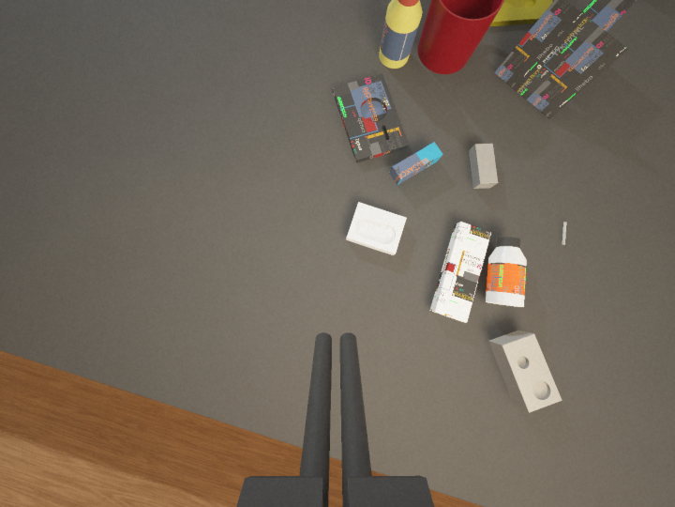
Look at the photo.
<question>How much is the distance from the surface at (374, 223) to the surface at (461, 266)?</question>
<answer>approx. 13.7 cm</answer>
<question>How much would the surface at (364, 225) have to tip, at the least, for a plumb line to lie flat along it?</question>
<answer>approx. 89°</answer>
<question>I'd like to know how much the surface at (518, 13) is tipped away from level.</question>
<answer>approx. 0°</answer>
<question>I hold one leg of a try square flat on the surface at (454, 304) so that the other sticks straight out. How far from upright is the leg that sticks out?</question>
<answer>approx. 0°</answer>
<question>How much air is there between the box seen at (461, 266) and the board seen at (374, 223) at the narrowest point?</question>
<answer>approx. 7.5 cm</answer>
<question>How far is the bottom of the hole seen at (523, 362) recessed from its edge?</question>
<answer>approx. 0.6 cm</answer>
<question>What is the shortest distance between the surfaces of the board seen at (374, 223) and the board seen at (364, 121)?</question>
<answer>approx. 6.9 cm</answer>
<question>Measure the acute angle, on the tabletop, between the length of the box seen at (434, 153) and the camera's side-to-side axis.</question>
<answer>approx. 31°</answer>
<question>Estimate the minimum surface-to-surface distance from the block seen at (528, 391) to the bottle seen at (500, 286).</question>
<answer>approx. 3.6 cm</answer>
